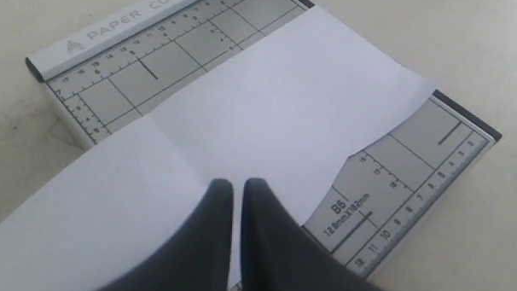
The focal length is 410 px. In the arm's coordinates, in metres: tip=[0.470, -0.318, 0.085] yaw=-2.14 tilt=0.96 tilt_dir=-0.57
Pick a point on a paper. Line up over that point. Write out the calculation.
Paper: pixel (281, 114)
Where the gripper would land: (230, 278)
Offset right in the picture ≈ 0.027 m
Offset up in the picture ≈ 0.091 m
Picture right, in the arm's axes = (cos(yaw), sin(yaw)) = (cos(-2.14), sin(-2.14)) = (-0.539, -0.842)
Picture up, in the arm's axes = (-sin(yaw), cos(yaw)) = (0.842, -0.539)
Move = offset right · picture right + offset up · picture up = 0.027 · (-0.539, -0.842) + 0.091 · (0.842, -0.539) = (0.062, -0.072) m
Target = tip + move = (0.470, -0.318) + (0.062, -0.072) = (0.532, -0.390) m
Distance to move = √(0.062² + (-0.072)²) = 0.095 m
Lined up to begin with (within 0.02 m)? 0.095 ≥ 0.02, so no
